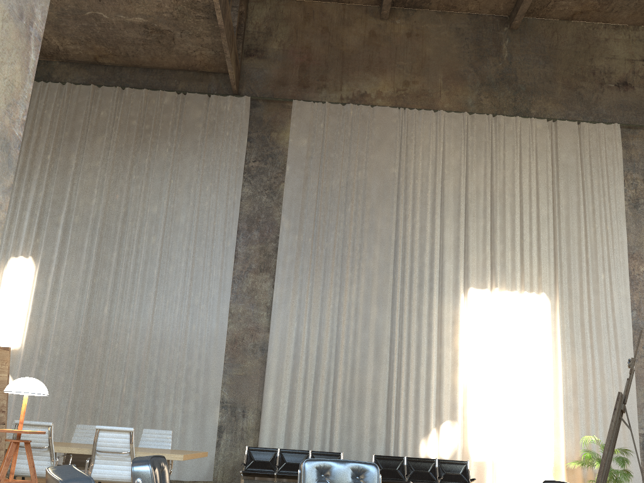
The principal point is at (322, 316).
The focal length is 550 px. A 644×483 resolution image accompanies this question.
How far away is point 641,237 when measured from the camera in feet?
41.0

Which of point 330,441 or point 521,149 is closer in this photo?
point 330,441

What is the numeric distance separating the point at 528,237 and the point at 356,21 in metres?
6.75

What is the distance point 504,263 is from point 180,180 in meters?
7.40

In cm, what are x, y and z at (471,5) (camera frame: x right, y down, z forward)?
(365, -755, 1346)

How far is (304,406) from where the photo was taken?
11.3m

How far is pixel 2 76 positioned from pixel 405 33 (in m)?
11.9

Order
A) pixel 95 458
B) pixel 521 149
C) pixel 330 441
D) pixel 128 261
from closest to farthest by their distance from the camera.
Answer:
1. pixel 95 458
2. pixel 330 441
3. pixel 128 261
4. pixel 521 149

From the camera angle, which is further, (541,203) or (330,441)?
(541,203)

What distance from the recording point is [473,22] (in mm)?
13624

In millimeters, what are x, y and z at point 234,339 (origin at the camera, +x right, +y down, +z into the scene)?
(-1864, 490, 11741)

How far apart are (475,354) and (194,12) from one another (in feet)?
29.9

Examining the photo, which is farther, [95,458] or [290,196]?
[290,196]

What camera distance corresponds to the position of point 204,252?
1196cm

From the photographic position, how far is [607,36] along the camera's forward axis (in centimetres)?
1364

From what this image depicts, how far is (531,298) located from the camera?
11949mm

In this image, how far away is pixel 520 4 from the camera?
12933 mm

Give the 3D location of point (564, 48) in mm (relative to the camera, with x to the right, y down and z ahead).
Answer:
(5933, -6547, 13526)

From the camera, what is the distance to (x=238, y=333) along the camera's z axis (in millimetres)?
11774

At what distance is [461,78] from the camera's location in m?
13.3

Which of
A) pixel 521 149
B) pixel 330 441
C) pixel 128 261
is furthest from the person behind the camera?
pixel 521 149

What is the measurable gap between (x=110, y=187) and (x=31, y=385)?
9932 mm

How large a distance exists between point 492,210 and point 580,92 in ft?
13.0
